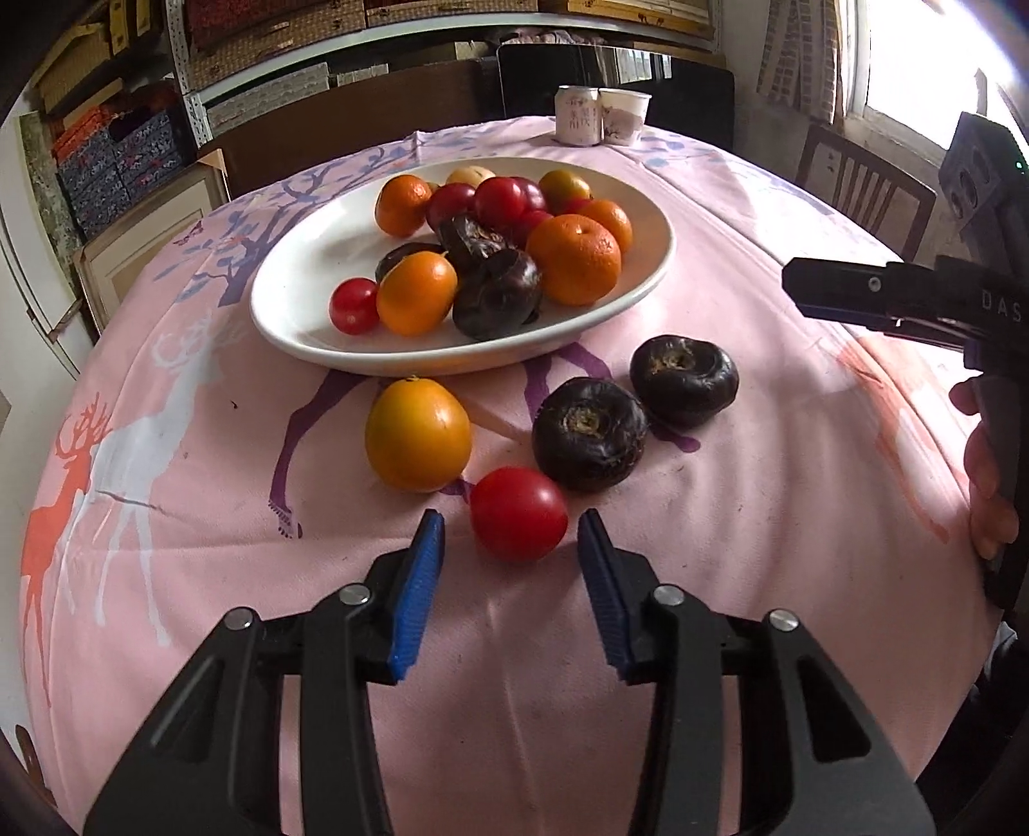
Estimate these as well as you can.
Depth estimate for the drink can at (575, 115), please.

0.41 meters

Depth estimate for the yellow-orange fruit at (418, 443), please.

0.12 meters

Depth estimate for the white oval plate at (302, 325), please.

0.19 meters

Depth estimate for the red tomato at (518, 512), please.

0.11 meters

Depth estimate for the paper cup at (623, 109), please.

0.40 meters

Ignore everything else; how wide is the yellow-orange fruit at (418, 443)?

0.04 meters

